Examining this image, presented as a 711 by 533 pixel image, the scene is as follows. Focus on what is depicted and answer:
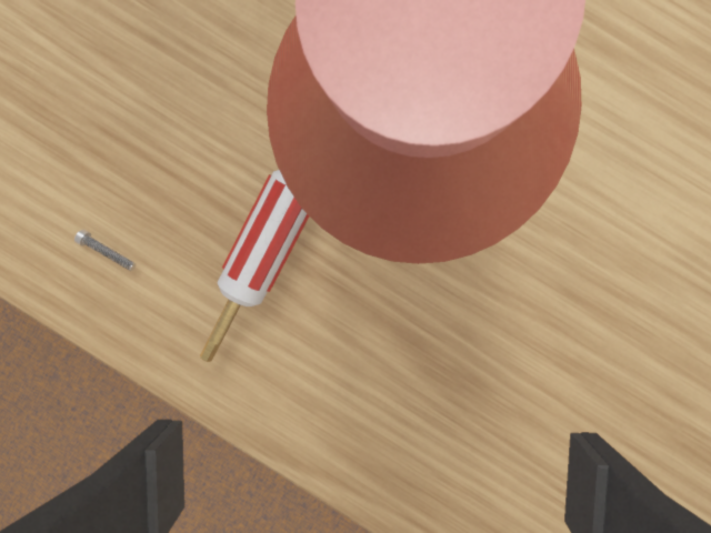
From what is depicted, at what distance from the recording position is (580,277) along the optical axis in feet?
0.786

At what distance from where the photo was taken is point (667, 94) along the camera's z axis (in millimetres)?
228

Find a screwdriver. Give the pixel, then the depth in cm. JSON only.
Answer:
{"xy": [257, 254], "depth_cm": 22.9}

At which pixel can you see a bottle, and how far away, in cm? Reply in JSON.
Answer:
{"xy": [424, 109], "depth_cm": 5.5}

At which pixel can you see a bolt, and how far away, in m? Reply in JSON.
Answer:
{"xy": [103, 249], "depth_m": 0.254}

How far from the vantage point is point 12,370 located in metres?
1.286

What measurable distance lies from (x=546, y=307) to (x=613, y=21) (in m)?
0.130

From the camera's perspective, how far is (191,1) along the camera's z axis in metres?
0.243

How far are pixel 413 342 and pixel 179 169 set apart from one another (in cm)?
14.1

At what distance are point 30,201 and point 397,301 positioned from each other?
190mm

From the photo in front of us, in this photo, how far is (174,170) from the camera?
0.252 metres

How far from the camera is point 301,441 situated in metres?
0.260

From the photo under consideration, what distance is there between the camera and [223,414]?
0.263m

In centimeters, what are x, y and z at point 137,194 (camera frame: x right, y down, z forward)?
(-10.7, -3.5, 25.5)

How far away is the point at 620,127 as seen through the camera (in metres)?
0.231

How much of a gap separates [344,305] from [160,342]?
9.6cm

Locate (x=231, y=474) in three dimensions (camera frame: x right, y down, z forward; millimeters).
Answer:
(-301, 508, 1260)
